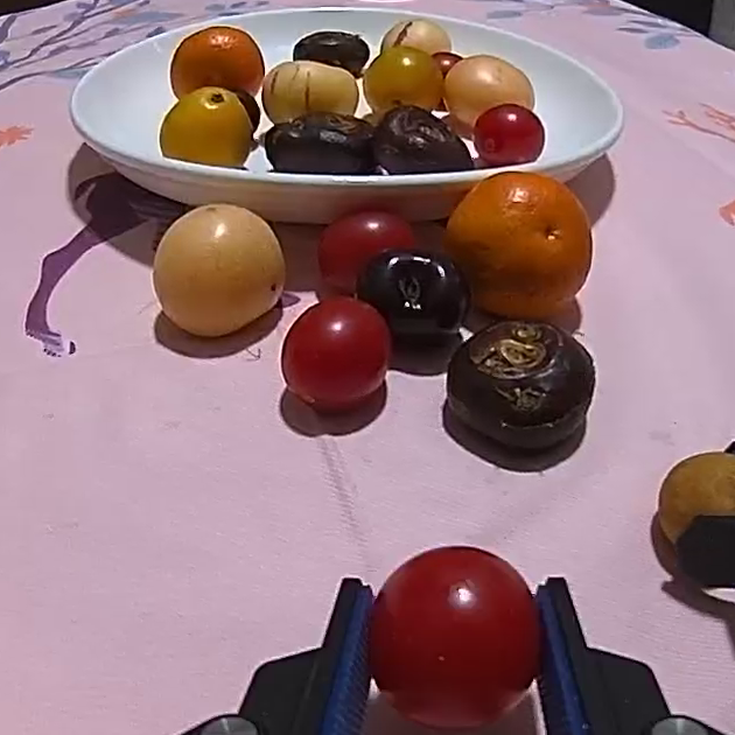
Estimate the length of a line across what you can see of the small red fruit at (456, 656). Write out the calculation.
Actual span ≈ 3.0 cm
Edge pixels: (445, 546), (464, 728)
Span in pixels = √((464 − 445)² + (728 − 546)²) = 183 px
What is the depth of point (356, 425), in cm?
19.2
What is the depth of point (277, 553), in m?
0.16
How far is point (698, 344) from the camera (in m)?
0.23
